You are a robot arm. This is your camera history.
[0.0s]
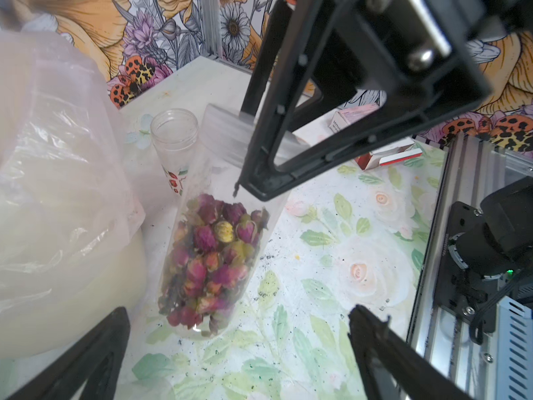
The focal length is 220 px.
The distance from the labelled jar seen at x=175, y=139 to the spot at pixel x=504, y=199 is 0.417 m.
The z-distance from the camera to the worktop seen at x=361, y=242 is 0.402 m.
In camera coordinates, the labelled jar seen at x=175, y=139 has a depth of 0.280 m.
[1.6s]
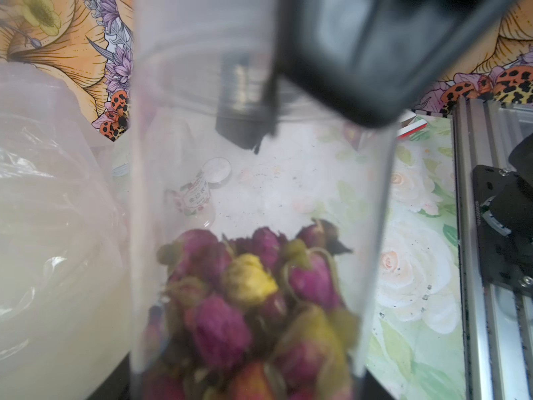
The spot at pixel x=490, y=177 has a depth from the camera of 0.410 m.
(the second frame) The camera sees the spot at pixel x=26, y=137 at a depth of 0.113 m.
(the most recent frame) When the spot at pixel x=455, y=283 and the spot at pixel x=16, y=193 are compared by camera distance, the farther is the spot at pixel x=455, y=283.
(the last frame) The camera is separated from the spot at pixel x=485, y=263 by 0.332 m.
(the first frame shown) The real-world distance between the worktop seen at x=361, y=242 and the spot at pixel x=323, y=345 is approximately 0.166 m.
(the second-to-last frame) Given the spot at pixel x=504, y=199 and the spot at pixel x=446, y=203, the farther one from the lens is the spot at pixel x=446, y=203.
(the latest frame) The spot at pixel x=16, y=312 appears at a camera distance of 0.100 m.
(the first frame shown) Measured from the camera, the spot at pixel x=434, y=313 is 0.356 m away.
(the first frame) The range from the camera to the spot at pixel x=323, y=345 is 0.315 m.
